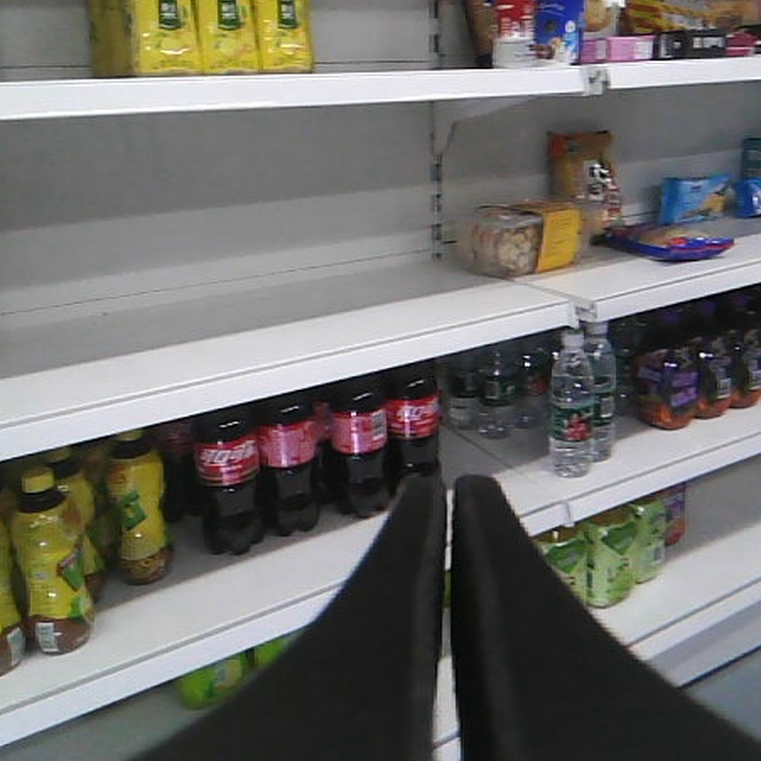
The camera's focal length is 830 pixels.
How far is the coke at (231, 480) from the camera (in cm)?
99.9
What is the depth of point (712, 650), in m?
1.428
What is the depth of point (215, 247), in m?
1.166
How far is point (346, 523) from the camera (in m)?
1.138
